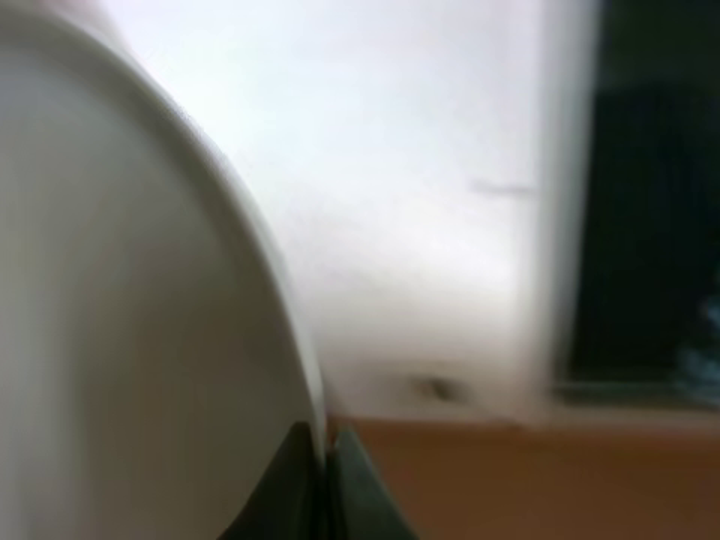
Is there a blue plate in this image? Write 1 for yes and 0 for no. 0
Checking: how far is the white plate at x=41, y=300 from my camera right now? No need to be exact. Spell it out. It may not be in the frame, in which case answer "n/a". Twelve centimetres
